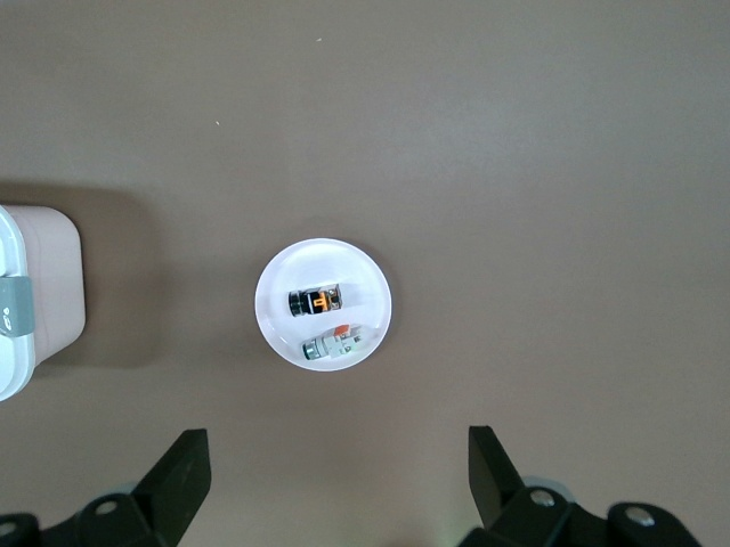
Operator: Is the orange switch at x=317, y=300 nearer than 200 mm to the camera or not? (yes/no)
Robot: No.
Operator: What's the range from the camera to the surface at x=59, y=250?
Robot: 551 mm.
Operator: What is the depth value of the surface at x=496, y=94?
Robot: 552 mm.
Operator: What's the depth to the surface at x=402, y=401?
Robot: 633 mm.
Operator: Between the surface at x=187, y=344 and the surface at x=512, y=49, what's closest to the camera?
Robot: The surface at x=512, y=49.
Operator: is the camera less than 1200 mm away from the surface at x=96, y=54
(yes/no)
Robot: Yes.
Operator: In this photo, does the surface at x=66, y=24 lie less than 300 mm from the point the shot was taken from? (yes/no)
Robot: No.
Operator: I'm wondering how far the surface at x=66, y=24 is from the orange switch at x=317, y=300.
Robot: 476 mm.
